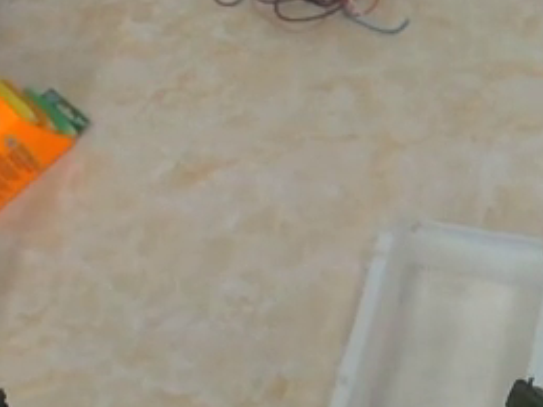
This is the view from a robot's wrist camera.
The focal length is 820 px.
Looking through the camera, the point at [338, 185] is about six hundred sixty-three millimetres away.
The camera depth at the point at [267, 206] is six hundred sixty-six millimetres.
The distance between the lens and the point at [244, 135] is seven hundred five millimetres.
The camera is separated from the point at [370, 63] by seven hundred sixteen millimetres.
The distance from the camera to the point at [202, 248] comes out to six hundred fifty-nine millimetres.
